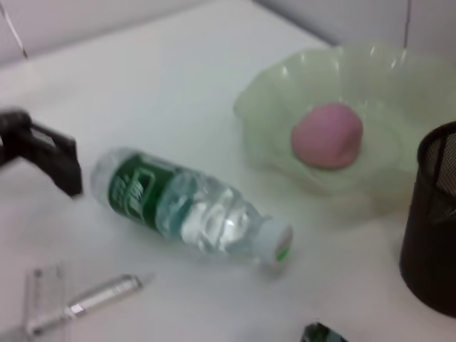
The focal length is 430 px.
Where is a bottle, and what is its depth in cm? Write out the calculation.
Location: (193, 214)
Edges: (179, 241), (205, 173)
Size in pixels = sqrt((205 - 179)^2 + (241 - 173)^2) = 73 px
Physical size: about 5.6 cm
Distance = focal length * physical size / size in pixels = 430 * 5.6 / 73 = 33.0 cm
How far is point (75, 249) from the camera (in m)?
0.369
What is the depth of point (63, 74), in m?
0.633
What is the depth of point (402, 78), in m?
0.439
